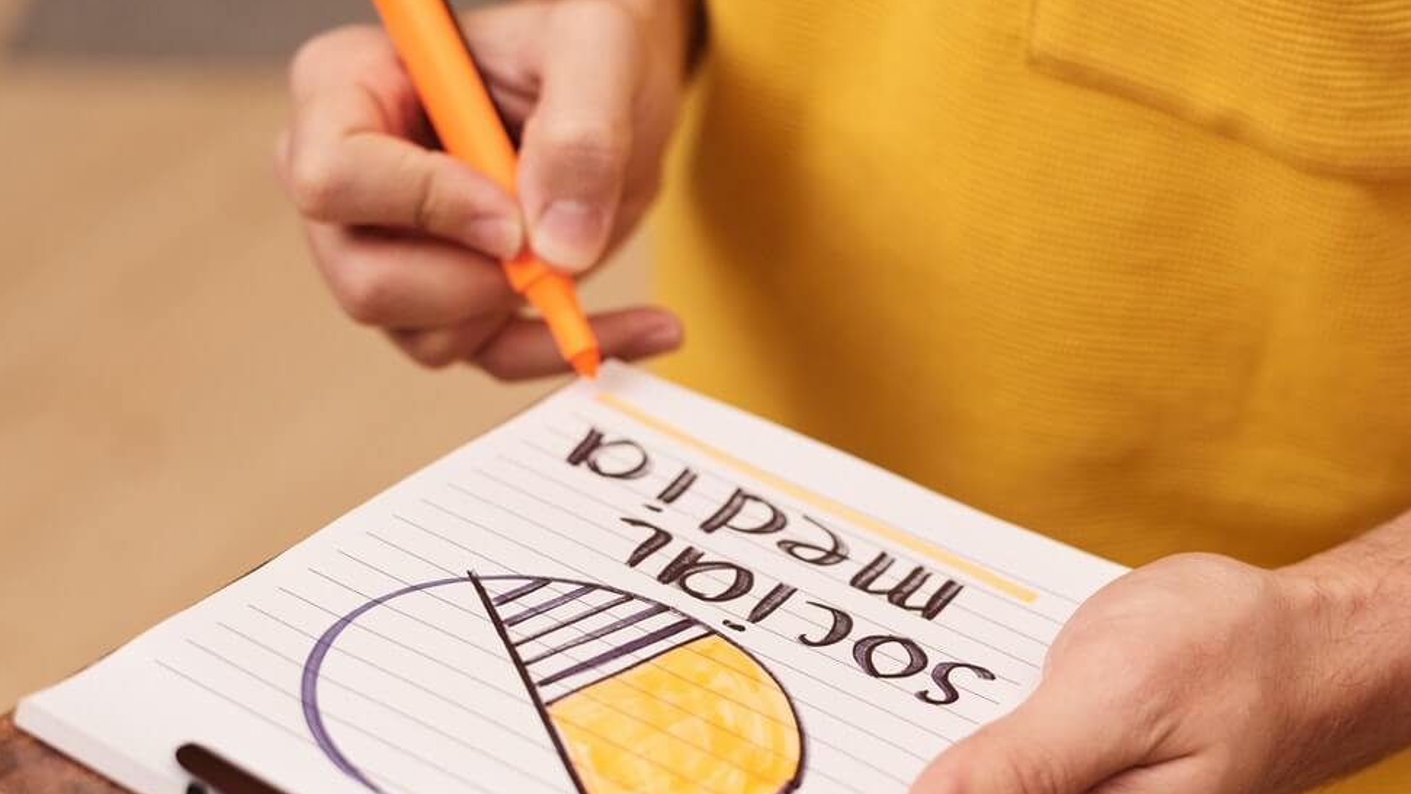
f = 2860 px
Measured from the camera, the orange marker at x=457, y=96 sits behind the hand-drawn pie chart at x=554, y=714 by 0.138 meters.
The picture puts the yellow underline at a depth of 0.690 meters.
Comparing the spot at pixel x=1330, y=626 with the spot at pixel x=1073, y=387, the nearer to the camera is the spot at pixel x=1330, y=626.
By my estimate, the spot at pixel x=1119, y=92 is 0.744 meters from the camera.
Along the camera's viewing axis, the spot at pixel x=1001, y=429 is 0.798 meters out.
